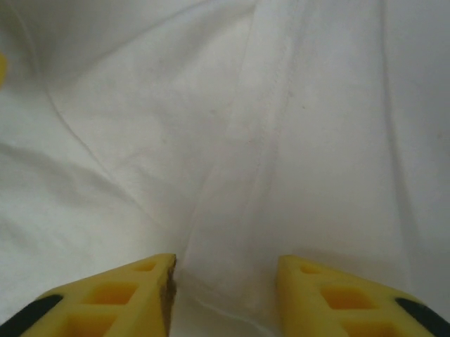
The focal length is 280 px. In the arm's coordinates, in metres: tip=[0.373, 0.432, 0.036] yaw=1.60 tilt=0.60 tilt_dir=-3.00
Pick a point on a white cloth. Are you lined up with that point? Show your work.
White cloth: pixel (230, 135)
Spot straight below the gripper: (230, 259)
Gap right in the image ≈ 0.000 m
Gap up in the image ≈ 0.050 m
Image right, in the arm's axes = (cos(yaw), sin(yaw)) = (cos(1.60), sin(1.60)) = (-0.029, 1.000)
Image up, in the arm's axes = (-sin(yaw), cos(yaw)) = (-1.000, -0.029)
Move = gap right × image right + gap up × image up = 0.000 × (-0.029, 1.000) + 0.050 × (-1.000, -0.029) = (-0.050, -0.001) m
Goal = tip + move = (0.373, 0.432) + (-0.050, -0.001) = (0.323, 0.431) m
Length of the move = √((-0.050)² + (-0.001)²) = 0.050 m
Lined up (within 0.02 m)? 0.050 ≥ 0.02, so no
